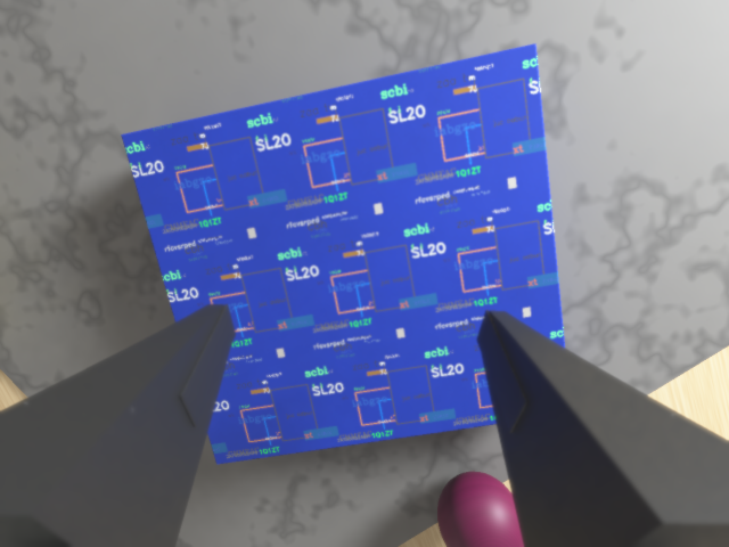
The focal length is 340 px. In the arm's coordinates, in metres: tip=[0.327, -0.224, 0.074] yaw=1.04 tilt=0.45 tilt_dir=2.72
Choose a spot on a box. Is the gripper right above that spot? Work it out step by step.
Box: at (358, 248)
Going straight down, the gripper lands at: (363, 289)
Gap right in the image ≈ -0.002 m
Gap up in the image ≈ 0.016 m
Image right, in the arm's axes = (cos(yaw), sin(yaw)) = (cos(1.04), sin(1.04)) = (0.506, 0.862)
Image up, in the arm's axes = (-sin(yaw), cos(yaw)) = (-0.862, 0.506)
Move = gap right * image right + gap up * image up = -0.002 * (0.506, 0.862) + 0.016 * (-0.862, 0.506) = (-0.015, 0.006) m
New position = tip + move = (0.327, -0.224) + (-0.015, 0.006) = (0.312, -0.218) m
Distance to move = sqrt((-0.015)^2 + 0.006^2) = 0.016 m
Lined up (within 0.02 m)? 0.016 < 0.02, so yes
